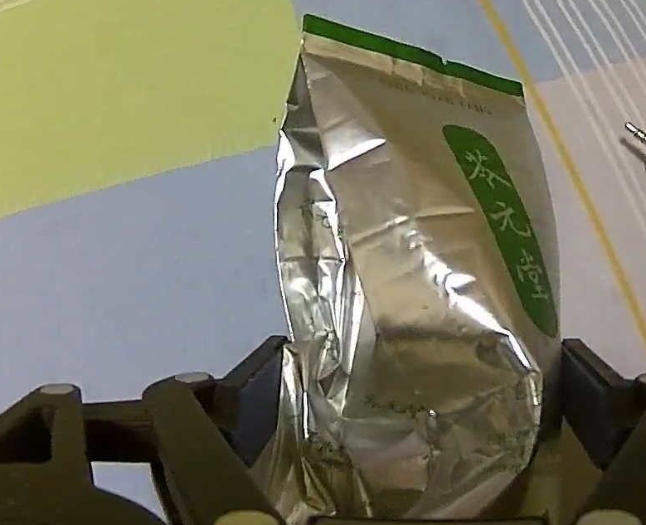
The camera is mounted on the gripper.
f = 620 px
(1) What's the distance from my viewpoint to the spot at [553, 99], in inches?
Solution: Roughly 7.8 in.
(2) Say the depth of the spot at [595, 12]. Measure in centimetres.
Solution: Roughly 21.1 cm.
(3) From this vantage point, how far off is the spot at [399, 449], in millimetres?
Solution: Roughly 119 mm.
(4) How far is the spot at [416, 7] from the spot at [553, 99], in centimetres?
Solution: Roughly 6.1 cm.
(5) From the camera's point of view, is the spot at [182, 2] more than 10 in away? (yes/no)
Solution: No.
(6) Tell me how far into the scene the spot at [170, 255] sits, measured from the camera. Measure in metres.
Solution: Roughly 0.185 m.
